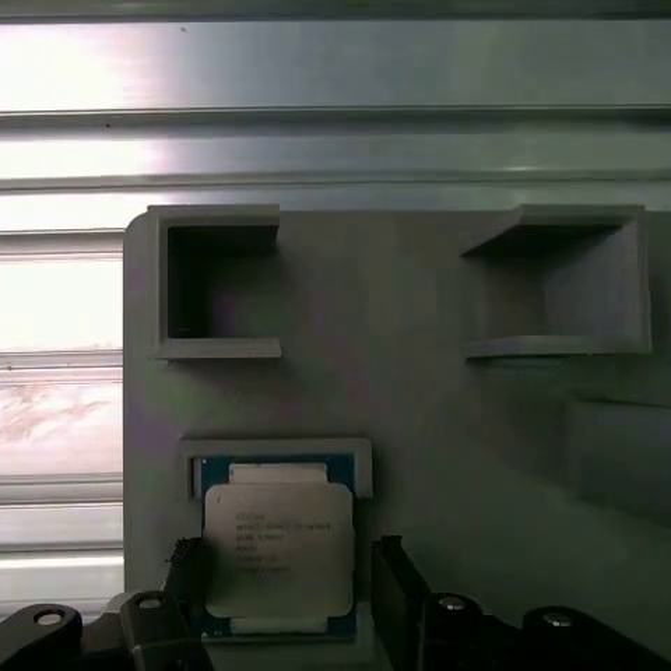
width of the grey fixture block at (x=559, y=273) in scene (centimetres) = 4.8
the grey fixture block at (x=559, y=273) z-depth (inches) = 6.6
